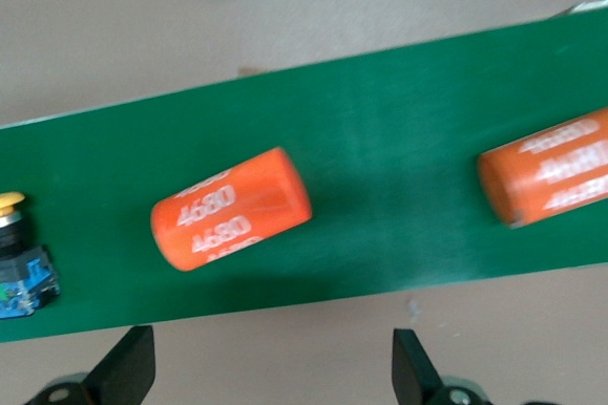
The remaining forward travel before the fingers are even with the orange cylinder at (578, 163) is 40 millimetres.
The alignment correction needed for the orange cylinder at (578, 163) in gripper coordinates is 145 millimetres right and 69 millimetres up.
